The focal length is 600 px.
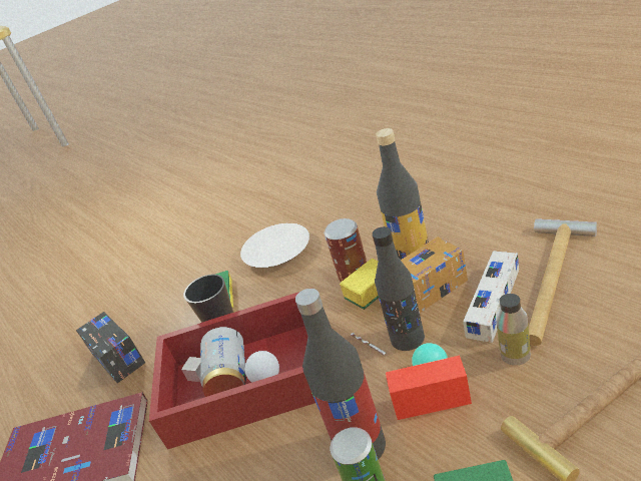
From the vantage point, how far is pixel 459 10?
2.43 m

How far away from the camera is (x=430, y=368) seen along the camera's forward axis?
897 millimetres

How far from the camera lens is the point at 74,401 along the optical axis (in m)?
1.14

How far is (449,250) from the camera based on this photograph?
1095 mm

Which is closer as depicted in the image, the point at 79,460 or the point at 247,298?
the point at 79,460

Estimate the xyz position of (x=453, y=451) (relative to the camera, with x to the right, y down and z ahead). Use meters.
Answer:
(0.188, 0.299, 0.849)

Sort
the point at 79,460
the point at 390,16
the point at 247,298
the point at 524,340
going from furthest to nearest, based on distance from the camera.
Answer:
the point at 390,16 → the point at 247,298 → the point at 79,460 → the point at 524,340

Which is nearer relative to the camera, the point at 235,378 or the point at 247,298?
the point at 235,378

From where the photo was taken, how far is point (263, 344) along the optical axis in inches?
44.31

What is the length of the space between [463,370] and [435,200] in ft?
1.86

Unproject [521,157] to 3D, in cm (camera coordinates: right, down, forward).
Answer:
(47.7, -19.6, 142.2)

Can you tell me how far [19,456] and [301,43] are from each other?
81.27 inches

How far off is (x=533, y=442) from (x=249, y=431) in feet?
1.43

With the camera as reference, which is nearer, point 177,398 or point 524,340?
point 524,340

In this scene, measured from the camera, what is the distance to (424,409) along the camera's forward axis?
0.90 meters

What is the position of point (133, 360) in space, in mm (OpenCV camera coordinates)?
(-360, 231, 1154)

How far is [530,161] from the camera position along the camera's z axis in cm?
139.8

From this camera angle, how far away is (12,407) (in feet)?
3.84

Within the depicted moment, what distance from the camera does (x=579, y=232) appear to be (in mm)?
1134

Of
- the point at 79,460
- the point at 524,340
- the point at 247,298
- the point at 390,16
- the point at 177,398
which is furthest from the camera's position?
the point at 390,16

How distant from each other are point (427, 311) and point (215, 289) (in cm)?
41.3

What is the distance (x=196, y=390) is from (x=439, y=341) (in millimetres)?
438

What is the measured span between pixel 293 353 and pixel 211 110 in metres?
1.38
